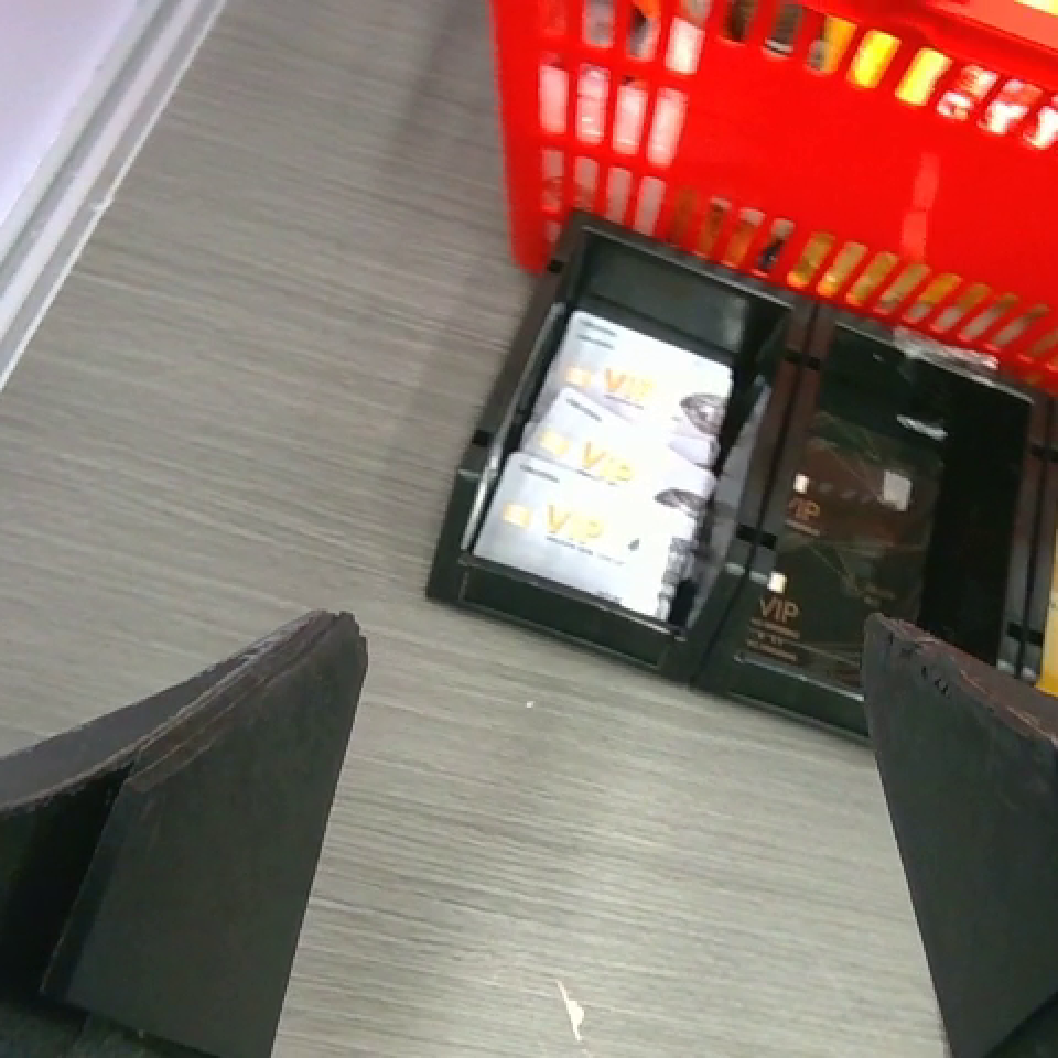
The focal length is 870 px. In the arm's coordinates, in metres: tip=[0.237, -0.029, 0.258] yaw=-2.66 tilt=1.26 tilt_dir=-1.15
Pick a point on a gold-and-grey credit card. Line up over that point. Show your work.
Gold-and-grey credit card: at (585, 534)
Spot straight below the gripper: (509, 781)
Gap right in the picture ~ 0.027 m
Gap up in the picture ~ 0.106 m
Picture right, in the arm's axes = (cos(yaw), sin(yaw)) = (cos(-2.66), sin(-2.66)) = (-0.886, -0.463)
Picture up, in the arm's axes = (-sin(yaw), cos(yaw)) = (0.463, -0.886)
Move = gap right * picture right + gap up * picture up = 0.027 * (-0.886, -0.463) + 0.106 * (0.463, -0.886) = (0.025, -0.106) m
Goal = tip + move = (0.237, -0.029) + (0.025, -0.106) = (0.262, -0.135) m
Distance to move = sqrt(0.025**2 + (-0.106)**2) = 0.109 m
Lined up before moving (within 0.02 m)? 0.109 >= 0.02, so no
